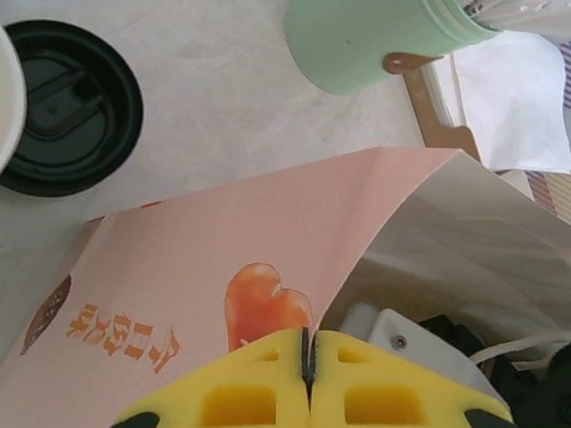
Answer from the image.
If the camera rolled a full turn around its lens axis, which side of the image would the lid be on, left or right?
left
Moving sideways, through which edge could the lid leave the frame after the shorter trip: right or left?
left
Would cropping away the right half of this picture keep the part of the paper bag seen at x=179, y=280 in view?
yes
